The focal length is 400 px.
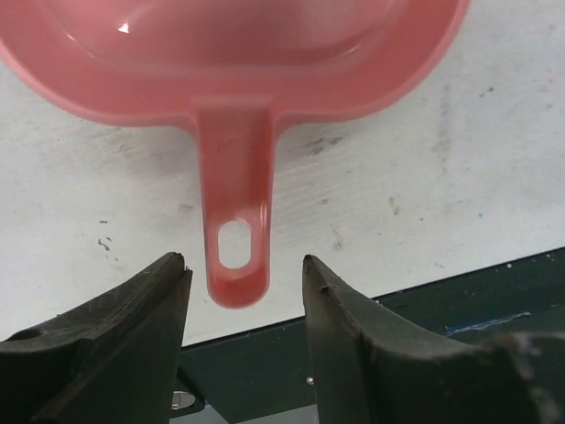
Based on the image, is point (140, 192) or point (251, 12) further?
point (140, 192)

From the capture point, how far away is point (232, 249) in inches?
8.27

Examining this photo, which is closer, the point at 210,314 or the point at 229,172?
the point at 229,172

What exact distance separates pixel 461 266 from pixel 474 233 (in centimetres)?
2.9

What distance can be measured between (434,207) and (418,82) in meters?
0.115

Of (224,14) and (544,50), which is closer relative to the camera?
(224,14)

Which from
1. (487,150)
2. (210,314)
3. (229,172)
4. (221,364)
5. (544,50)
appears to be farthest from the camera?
(221,364)

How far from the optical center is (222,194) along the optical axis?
12.3 cm

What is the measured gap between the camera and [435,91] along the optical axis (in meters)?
0.170

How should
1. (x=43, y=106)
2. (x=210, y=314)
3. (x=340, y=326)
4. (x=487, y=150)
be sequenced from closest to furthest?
1. (x=340, y=326)
2. (x=43, y=106)
3. (x=487, y=150)
4. (x=210, y=314)

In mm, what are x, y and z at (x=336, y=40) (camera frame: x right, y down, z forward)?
(19, -61, 144)

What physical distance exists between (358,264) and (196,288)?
0.318ft

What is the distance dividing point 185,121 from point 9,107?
82 millimetres

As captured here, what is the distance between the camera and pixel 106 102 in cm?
11.6

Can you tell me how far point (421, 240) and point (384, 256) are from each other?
23 millimetres

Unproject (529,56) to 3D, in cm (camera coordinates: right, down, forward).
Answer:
(10.0, -6.3, 16.6)

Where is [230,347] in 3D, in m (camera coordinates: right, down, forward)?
(-0.037, 0.095, 0.276)

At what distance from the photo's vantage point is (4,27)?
10.2cm

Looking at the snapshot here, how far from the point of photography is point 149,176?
17.4cm

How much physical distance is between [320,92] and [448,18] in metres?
0.040

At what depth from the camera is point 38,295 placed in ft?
0.699

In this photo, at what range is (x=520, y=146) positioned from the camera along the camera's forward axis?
198 mm

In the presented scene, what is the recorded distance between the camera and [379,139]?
181 millimetres
